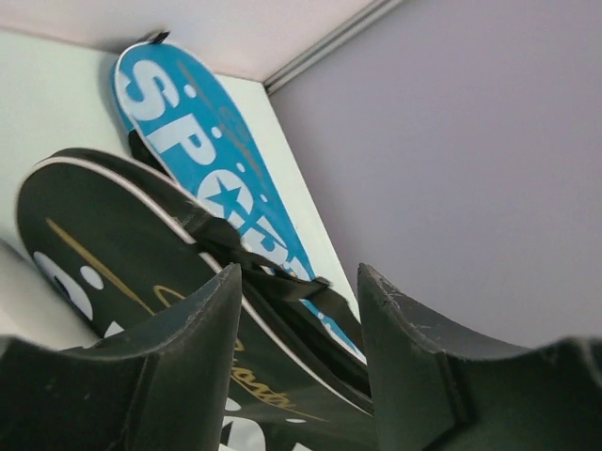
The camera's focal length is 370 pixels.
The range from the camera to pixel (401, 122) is 0.756 m.
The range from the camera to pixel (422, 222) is 0.780 m.
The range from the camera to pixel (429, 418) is 0.067 m.
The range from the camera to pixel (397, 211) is 0.802 m.
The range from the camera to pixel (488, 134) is 0.682 m.
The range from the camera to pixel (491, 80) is 0.661 m.
